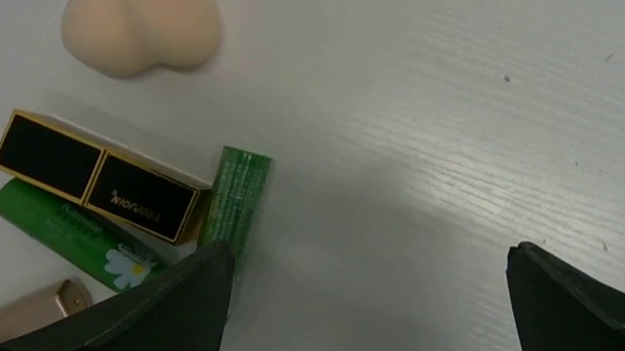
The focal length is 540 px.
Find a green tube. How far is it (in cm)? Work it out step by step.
Position in the image: (86, 238)
Edge pixels: (64, 257), (92, 213)
Size in pixels = √((92 − 64)² + (257 − 213)²) = 52 px
Actual size ≈ 1.8 cm
Depth = focal length × actual size ÷ size in pixels = 540 × 1.8 ÷ 52 = 18.7 cm
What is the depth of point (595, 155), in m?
0.211
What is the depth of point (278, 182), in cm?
21.0
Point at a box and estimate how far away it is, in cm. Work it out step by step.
Position in the image: (56, 157)
Edge pixels: (4, 134), (199, 220)
Size in pixels = √((199 − 4)² + (220 − 134)²) = 213 px
Actual size ≈ 7.5 cm
Depth = focal length × actual size ÷ size in pixels = 540 × 7.5 ÷ 213 = 19.0 cm
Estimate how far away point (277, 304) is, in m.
0.209
